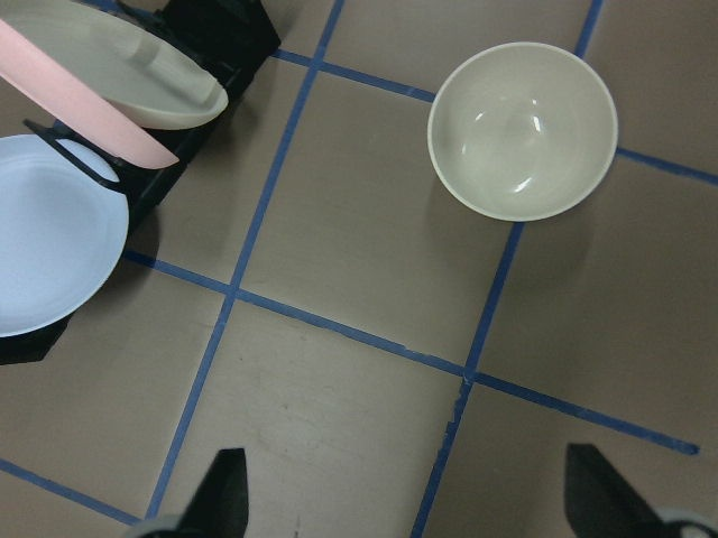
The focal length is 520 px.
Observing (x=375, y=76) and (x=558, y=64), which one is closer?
(x=558, y=64)

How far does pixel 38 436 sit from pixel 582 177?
1.879 feet

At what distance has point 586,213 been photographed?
0.484 metres

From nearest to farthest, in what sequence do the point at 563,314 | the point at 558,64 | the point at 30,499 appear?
the point at 558,64, the point at 563,314, the point at 30,499

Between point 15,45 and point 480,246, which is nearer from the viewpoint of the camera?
point 15,45

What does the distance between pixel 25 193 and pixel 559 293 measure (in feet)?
1.698

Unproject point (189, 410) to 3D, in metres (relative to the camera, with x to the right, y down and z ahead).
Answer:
(-0.169, 0.138, 0.502)

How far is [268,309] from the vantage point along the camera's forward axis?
50.3 centimetres

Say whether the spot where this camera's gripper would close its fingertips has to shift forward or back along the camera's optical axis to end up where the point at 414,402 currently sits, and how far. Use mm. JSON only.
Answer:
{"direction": "forward", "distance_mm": 322}

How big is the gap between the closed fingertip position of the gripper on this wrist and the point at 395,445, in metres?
0.338

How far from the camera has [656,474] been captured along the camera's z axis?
0.456 metres

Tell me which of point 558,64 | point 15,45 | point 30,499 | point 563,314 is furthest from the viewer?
point 30,499

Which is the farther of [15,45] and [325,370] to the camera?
[325,370]

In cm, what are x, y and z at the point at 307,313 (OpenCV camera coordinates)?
(-5.4, 4.4, 49.9)

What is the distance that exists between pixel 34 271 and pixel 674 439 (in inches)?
23.83

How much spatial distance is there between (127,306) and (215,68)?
10.00 inches

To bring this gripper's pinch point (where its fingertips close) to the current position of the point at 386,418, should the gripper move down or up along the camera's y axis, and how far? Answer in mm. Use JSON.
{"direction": "down", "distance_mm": 82}

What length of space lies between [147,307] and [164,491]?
7.01 inches

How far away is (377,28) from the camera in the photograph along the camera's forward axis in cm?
51.9

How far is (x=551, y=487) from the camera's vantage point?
0.464m

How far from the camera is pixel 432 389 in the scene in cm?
48.2

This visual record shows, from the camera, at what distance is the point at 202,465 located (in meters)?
0.496

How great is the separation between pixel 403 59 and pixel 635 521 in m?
0.480

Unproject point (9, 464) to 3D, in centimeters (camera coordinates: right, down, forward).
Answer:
(-35.3, 19.6, 51.3)

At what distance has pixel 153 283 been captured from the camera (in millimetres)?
517

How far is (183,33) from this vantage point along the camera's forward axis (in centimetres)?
50.3

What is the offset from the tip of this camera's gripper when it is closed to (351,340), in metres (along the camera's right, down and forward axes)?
(-0.023, 0.010, 0.333)
